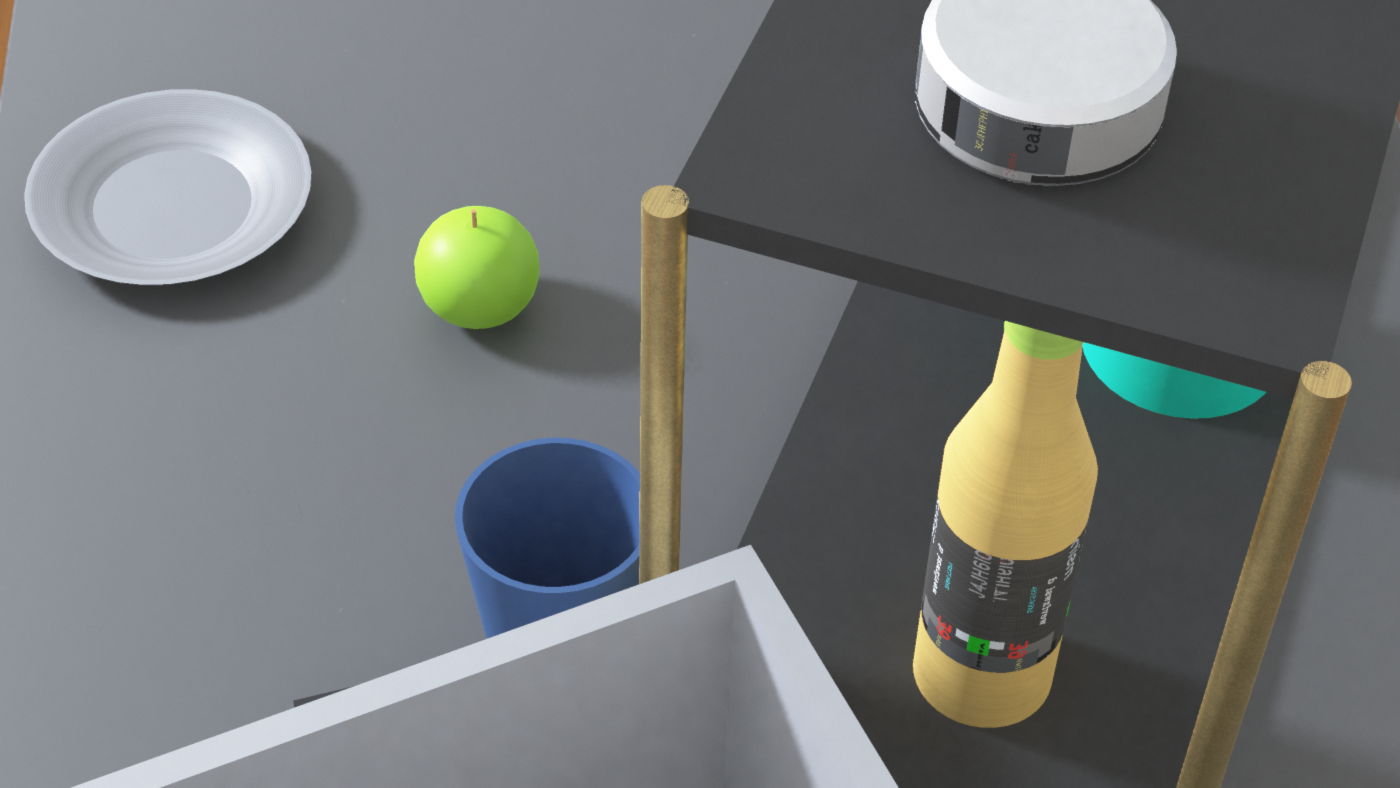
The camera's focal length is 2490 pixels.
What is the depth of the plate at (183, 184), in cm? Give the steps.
Actual span: about 14.2 cm
Opposite edges: (25, 205), (310, 168)
Span in pixels = sqrt((310 - 25)^2 + (205 - 168)^2) = 287 px
Distance = focal length * actual span / span in pixels = 2490 * 14.2 / 287 = 123.2 cm
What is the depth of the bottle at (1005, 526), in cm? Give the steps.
Actual span: about 5.8 cm
Opposite edges: (935, 512), (1082, 543)
Span in pixels = sqrt((1082 - 935)^2 + (543 - 512)^2) = 150 px
Distance = focal length * actual span / span in pixels = 2490 * 5.8 / 150 = 96.3 cm
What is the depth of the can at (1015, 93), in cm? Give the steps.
Actual span: about 8.4 cm
Opposite edges: (915, 93), (1168, 93)
Span in pixels = 1168 - 915 = 253 px
Distance = focal length * actual span / span in pixels = 2490 * 8.4 / 253 = 82.7 cm
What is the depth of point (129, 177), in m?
1.28
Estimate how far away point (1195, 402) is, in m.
1.16
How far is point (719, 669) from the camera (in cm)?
94.1
